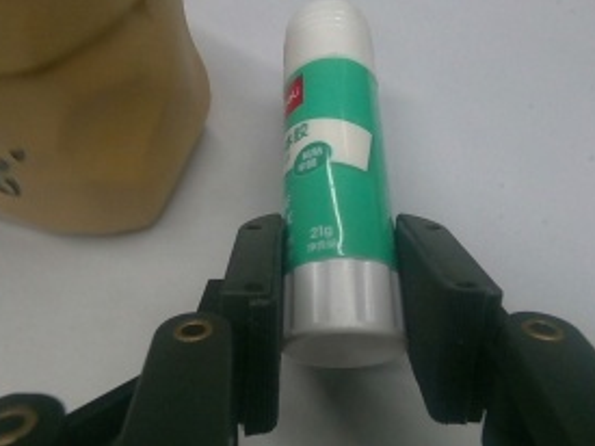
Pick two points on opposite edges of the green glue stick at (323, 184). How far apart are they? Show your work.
Actual size: about 2.0 cm
Edge pixels: (284, 184), (386, 184)
Size in the image = 386 - 284 = 102 px
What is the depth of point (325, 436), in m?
0.105
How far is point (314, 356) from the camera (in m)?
0.087
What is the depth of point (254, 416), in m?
0.072
